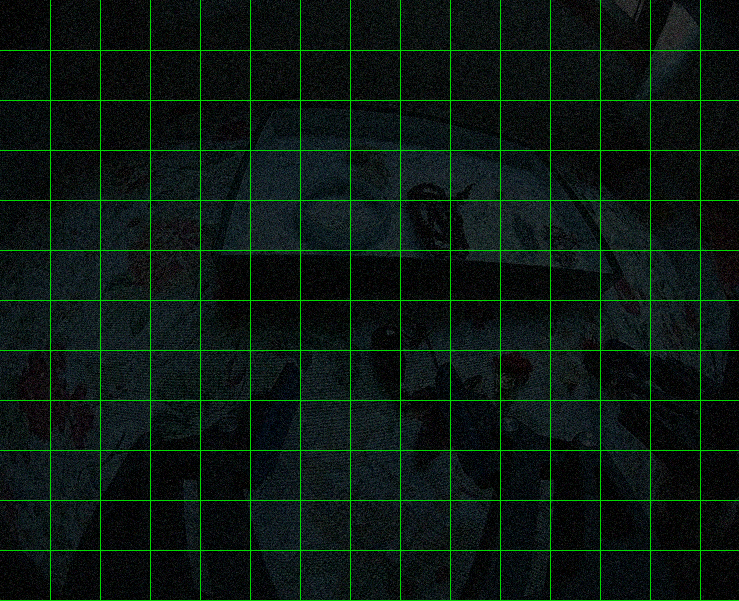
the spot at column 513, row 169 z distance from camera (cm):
30.1
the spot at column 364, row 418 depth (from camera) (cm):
13.5
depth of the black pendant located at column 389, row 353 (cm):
14.1
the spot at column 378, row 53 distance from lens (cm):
36.4
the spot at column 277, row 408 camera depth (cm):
9.0
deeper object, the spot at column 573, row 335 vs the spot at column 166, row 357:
spot at column 573, row 335
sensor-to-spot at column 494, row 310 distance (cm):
18.3
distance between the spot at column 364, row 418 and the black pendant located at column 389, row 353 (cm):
3.5
